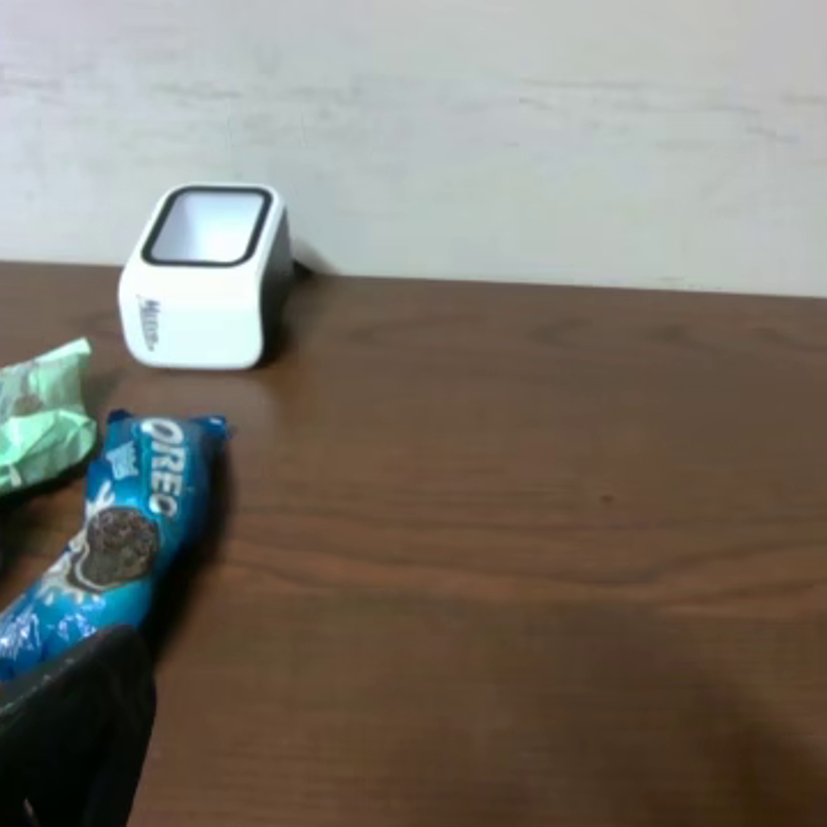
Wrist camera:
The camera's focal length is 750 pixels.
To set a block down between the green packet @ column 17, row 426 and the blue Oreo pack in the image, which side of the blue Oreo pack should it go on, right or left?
left
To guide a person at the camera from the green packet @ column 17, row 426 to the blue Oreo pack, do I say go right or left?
right
